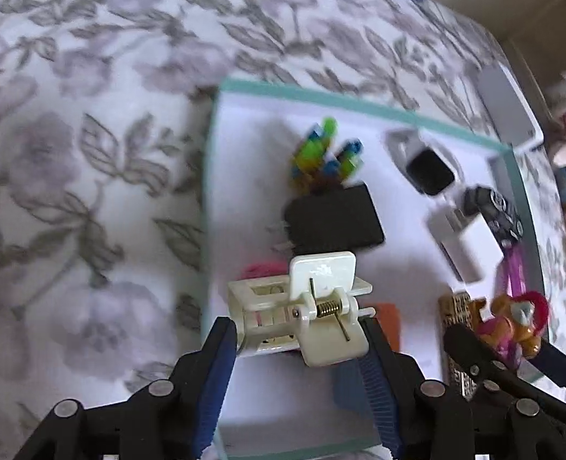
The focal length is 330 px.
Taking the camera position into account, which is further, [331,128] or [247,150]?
[247,150]

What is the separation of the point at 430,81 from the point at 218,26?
229mm

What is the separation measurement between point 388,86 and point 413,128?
0.06 metres

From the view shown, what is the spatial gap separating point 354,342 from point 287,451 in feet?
0.35

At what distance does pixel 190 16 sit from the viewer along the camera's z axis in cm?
24.8

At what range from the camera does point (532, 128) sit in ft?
0.93

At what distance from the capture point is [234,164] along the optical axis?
21.4 centimetres

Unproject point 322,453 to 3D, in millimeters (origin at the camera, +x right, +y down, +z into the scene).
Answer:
(21, 122, 151)

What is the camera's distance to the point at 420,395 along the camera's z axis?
0.07 metres

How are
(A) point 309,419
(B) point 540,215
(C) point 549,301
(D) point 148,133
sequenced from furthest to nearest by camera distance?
(B) point 540,215, (C) point 549,301, (D) point 148,133, (A) point 309,419

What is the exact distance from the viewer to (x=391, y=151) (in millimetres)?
258

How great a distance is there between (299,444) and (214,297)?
0.10 m

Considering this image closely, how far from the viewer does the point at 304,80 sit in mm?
254

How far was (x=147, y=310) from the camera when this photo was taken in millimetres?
175

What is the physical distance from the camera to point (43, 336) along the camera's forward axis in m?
0.15

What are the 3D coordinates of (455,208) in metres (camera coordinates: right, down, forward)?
(0.141, -0.018, 0.244)

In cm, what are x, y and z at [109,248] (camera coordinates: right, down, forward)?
(-10.4, 1.1, 17.9)

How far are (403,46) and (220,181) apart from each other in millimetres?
270

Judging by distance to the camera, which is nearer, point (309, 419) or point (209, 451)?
point (209, 451)

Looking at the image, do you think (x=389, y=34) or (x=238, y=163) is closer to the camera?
(x=238, y=163)

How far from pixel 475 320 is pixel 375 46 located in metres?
0.28

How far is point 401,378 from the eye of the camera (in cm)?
7.8

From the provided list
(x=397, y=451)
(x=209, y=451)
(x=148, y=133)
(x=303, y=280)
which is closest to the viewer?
(x=397, y=451)
